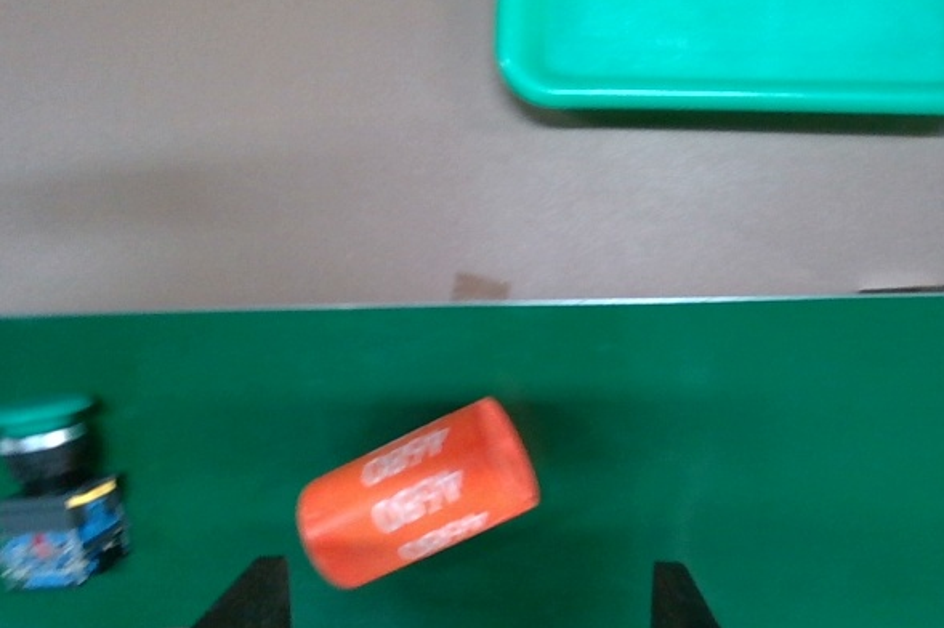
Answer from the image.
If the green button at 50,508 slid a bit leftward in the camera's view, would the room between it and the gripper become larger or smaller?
larger
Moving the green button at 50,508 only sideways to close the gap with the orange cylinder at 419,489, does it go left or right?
right
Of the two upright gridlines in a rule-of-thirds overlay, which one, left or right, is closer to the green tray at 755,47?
right
